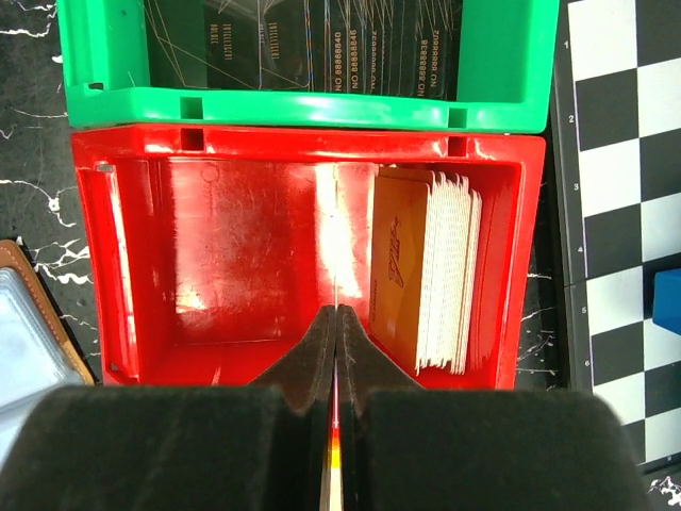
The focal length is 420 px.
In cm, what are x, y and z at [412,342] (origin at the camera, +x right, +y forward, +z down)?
(3.3, 19.4, 3.8)

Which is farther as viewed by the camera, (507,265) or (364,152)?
(507,265)

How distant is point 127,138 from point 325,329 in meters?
0.090

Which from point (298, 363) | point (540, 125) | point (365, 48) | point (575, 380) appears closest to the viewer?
point (298, 363)

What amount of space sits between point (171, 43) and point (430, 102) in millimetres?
124

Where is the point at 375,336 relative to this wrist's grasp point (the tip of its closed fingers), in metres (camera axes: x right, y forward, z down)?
(0.021, 0.084, 0.023)

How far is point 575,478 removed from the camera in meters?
0.029

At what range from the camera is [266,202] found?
214 millimetres

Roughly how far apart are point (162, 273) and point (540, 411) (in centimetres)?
20.1

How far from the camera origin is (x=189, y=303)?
220mm

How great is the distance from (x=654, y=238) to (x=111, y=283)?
0.285 metres

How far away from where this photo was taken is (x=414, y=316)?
7.50 inches

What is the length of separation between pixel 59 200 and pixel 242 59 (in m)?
0.113

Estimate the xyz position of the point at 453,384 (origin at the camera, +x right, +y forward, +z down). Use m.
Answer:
(0.052, 0.191, 0.057)

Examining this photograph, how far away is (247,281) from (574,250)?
180mm

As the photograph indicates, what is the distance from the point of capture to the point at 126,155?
5.56 inches

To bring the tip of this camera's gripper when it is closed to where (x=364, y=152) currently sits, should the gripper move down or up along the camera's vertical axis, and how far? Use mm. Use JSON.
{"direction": "up", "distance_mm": 56}

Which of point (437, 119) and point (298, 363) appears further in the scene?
point (437, 119)

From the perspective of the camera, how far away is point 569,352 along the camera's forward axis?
245mm

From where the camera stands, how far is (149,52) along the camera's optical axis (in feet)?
0.621

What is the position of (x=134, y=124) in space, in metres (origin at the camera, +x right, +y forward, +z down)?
(-0.066, 0.132, -0.043)

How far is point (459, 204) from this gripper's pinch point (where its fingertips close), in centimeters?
7.2

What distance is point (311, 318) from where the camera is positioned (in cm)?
23.3

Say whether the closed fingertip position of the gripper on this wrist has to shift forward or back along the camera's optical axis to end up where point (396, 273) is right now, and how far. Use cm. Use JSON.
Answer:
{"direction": "forward", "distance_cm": 5.5}

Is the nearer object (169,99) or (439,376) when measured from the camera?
(169,99)

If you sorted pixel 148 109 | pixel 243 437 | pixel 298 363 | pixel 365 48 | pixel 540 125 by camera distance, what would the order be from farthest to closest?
pixel 365 48 → pixel 540 125 → pixel 148 109 → pixel 298 363 → pixel 243 437

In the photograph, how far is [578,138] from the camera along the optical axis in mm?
215
